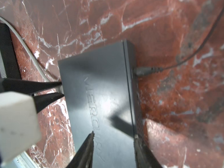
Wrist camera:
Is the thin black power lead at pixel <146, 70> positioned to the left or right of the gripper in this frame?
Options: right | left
right

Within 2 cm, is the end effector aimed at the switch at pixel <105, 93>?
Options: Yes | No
No

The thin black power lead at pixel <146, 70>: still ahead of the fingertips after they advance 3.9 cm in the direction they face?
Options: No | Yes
No

